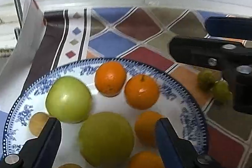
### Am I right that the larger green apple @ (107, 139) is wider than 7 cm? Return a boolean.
false

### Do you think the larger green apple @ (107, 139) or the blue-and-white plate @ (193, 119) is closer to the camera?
That would be the larger green apple.

